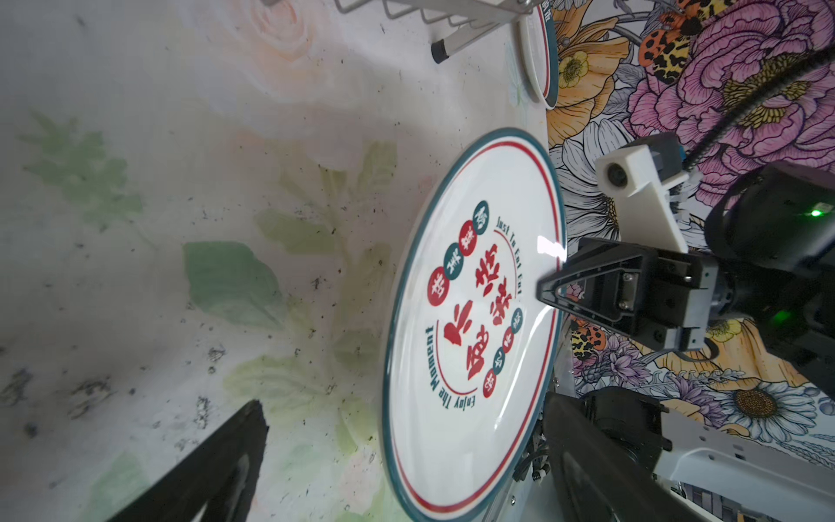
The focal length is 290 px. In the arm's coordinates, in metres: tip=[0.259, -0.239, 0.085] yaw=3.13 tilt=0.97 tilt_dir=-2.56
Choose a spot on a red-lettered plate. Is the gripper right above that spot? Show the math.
Red-lettered plate: pixel (471, 341)
Going straight down, the gripper lands at: (390, 410)
Offset right in the image ≈ 0.082 m
Offset up in the image ≈ 0.003 m
Image right, in the arm's axes = (cos(yaw), sin(yaw)) = (cos(3.13), sin(3.13)) = (-1.000, 0.012)
Image up, in the arm's axes = (-sin(yaw), cos(yaw)) = (-0.012, -1.000)
Move = offset right × image right + offset up × image up = 0.082 × (-1.000, 0.012) + 0.003 × (-0.012, -1.000) = (-0.082, -0.002) m
New position = tip + move = (0.259, -0.239) + (-0.082, -0.002) = (0.177, -0.241) m
Length of the move = √((-0.082)² + (-0.002)²) = 0.082 m
Lined up (within 0.02 m)? 0.082 ≥ 0.02, so no
